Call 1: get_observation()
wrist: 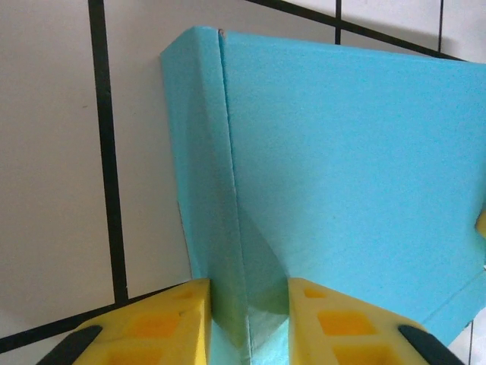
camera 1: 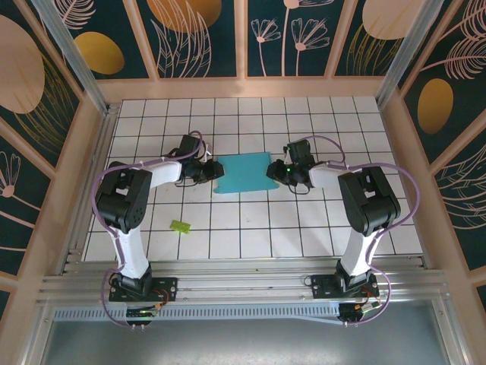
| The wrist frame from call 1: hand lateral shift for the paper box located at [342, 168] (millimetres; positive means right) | 35 |
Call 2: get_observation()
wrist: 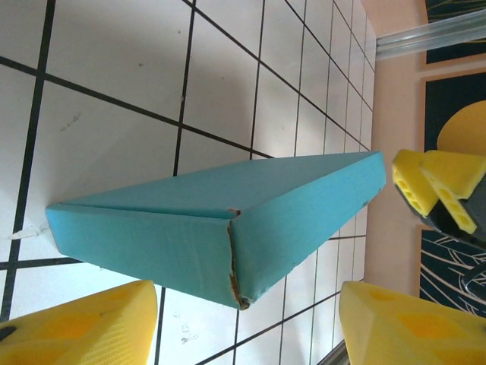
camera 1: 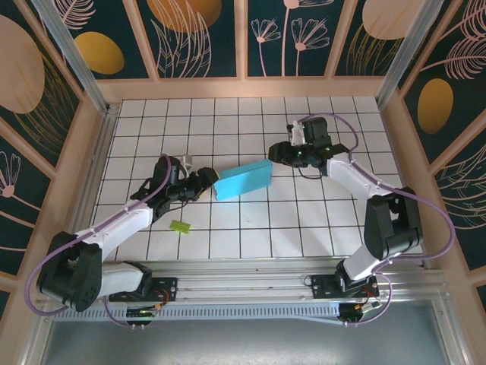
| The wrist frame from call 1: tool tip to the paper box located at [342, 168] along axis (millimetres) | 32 |
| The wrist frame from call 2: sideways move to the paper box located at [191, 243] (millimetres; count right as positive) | -18 |
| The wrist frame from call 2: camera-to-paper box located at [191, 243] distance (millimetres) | 99 |
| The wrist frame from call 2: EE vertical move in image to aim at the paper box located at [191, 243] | up |
